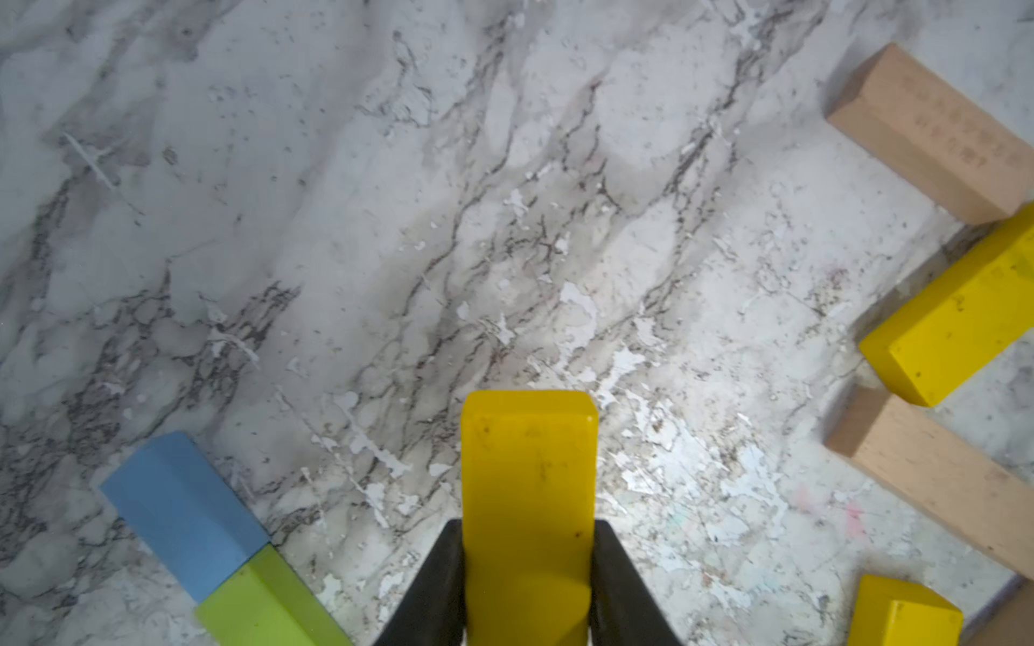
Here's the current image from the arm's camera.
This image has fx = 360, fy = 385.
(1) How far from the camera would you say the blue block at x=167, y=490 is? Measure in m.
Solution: 0.145m.
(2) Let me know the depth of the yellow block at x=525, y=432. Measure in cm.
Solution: 7.4cm.
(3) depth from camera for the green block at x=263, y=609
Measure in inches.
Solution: 5.7in.
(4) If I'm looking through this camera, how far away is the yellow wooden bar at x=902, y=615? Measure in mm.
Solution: 144mm.
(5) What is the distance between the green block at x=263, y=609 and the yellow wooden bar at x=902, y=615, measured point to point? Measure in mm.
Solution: 256mm.
